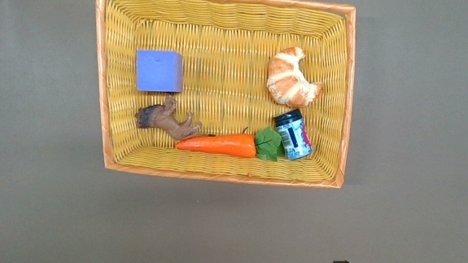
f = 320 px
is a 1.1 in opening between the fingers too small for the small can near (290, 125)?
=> Yes
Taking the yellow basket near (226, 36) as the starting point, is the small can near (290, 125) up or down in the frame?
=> Down
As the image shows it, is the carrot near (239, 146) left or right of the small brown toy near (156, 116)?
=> Right
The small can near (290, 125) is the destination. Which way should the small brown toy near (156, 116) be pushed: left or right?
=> Right
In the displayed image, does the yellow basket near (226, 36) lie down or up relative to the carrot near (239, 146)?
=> Up
